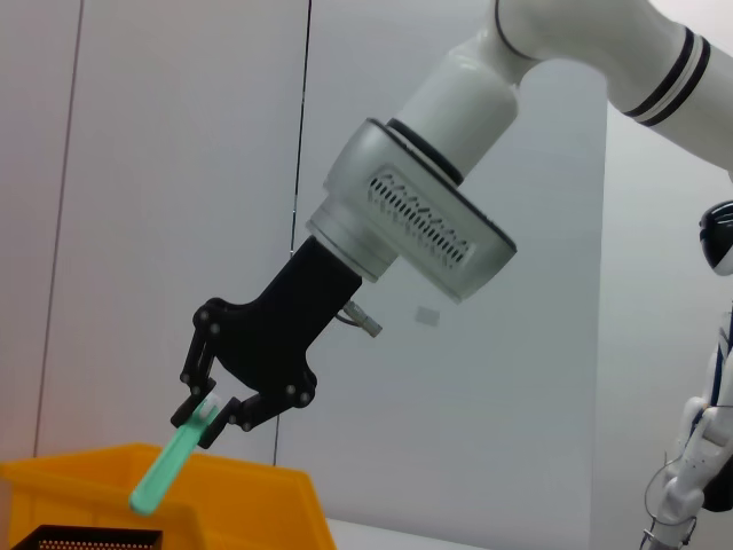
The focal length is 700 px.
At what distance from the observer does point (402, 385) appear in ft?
2.907

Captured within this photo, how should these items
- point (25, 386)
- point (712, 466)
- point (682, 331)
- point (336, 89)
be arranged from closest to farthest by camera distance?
point (25, 386) → point (336, 89) → point (712, 466) → point (682, 331)

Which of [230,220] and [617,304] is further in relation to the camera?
[617,304]

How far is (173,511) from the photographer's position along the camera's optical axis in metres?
0.441

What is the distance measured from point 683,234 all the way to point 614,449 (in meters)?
0.770

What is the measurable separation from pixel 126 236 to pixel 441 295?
39.6cm

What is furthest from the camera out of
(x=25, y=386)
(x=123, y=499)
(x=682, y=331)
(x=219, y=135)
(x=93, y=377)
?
(x=682, y=331)

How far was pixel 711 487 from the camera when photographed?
1822 mm

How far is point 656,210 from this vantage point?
7.973 ft

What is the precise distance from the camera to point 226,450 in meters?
0.833

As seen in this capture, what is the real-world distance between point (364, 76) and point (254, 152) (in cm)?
19.3

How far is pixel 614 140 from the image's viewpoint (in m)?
2.491

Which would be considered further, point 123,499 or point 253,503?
point 253,503

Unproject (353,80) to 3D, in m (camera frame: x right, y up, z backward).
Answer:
(-0.008, 0.266, -0.940)

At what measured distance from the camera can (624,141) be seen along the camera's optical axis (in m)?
2.480

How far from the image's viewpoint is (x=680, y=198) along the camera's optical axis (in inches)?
94.95

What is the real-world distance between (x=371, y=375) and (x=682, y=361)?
5.948 feet

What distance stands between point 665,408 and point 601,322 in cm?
34.7

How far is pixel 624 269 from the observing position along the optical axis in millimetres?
2441

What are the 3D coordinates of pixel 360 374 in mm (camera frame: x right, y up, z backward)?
(1, -125, -905)

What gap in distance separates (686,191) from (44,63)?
2304 millimetres

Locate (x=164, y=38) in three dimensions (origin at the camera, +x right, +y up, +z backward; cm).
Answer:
(-19.3, 23.8, -69.7)

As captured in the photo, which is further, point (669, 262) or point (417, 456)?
point (669, 262)
